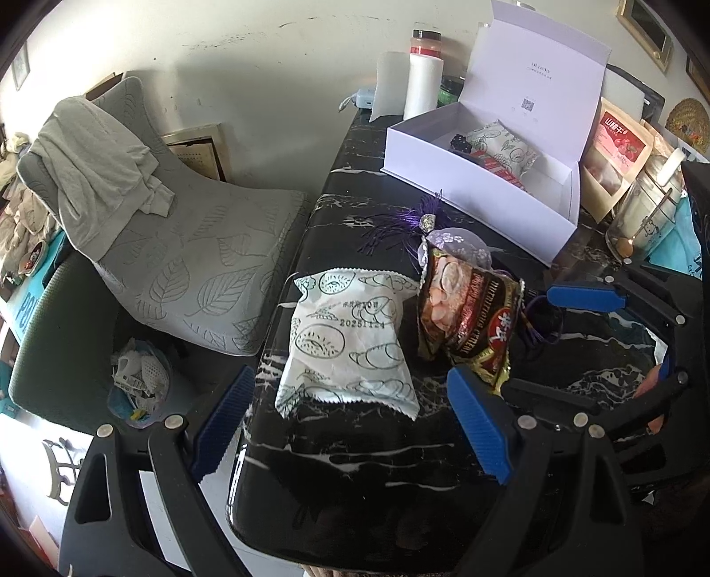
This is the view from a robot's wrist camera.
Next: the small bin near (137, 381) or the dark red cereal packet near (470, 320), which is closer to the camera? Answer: the dark red cereal packet
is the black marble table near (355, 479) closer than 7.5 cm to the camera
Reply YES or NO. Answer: NO
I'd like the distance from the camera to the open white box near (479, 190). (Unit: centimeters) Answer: 24.2 cm
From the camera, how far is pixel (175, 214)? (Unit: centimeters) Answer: 62.9 cm
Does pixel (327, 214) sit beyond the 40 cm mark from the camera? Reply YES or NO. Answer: NO
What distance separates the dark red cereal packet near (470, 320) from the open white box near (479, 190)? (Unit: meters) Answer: 0.158 m
